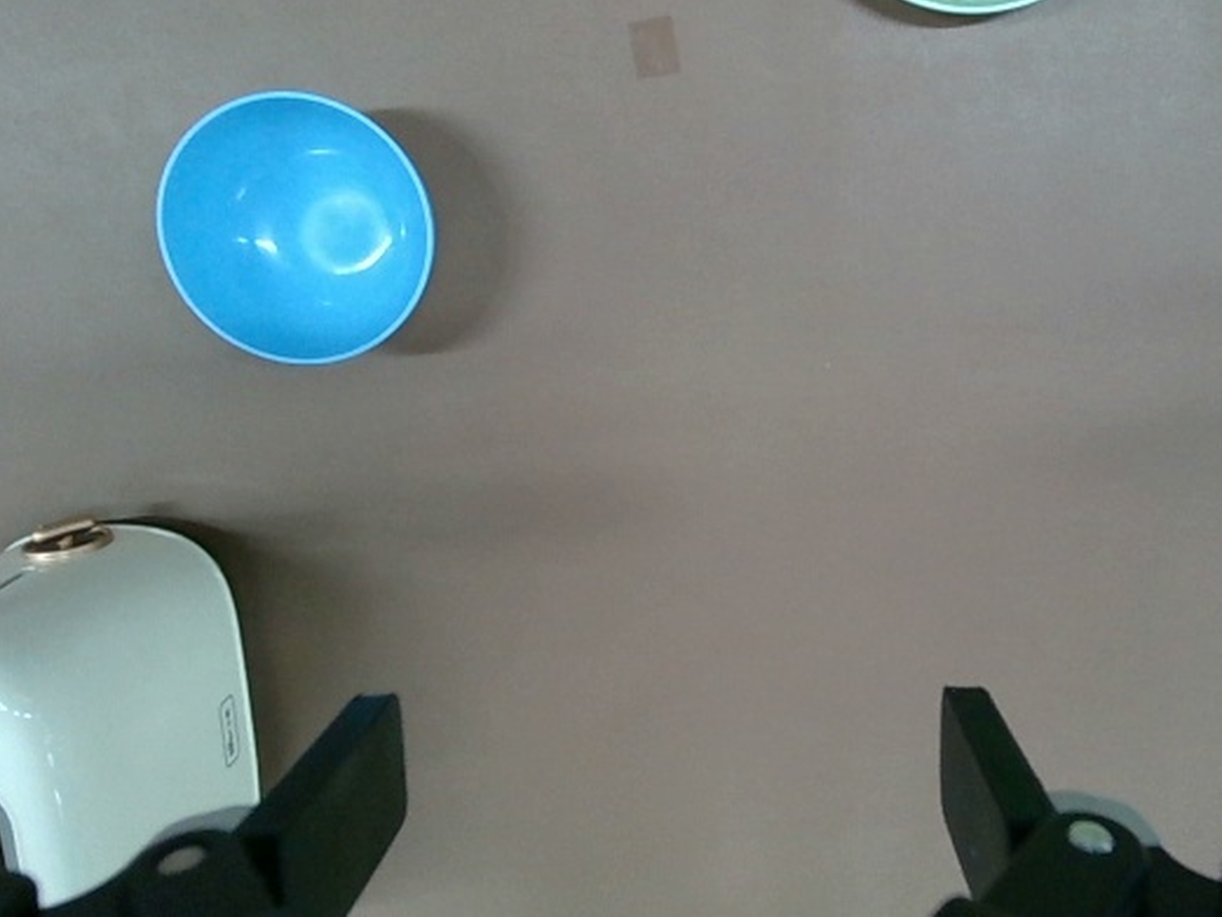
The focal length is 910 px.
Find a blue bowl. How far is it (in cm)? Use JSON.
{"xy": [296, 226], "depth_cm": 49.7}
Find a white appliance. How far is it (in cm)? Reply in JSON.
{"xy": [113, 716], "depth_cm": 43.4}
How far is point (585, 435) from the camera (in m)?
0.532
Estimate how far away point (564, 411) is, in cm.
52.9
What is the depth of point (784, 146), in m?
0.503
